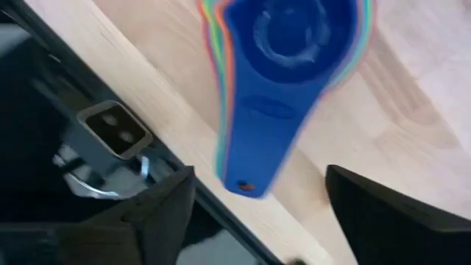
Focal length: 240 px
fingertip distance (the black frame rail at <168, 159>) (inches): 5.5
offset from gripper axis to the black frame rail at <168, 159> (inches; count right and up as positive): -3.0, -1.9
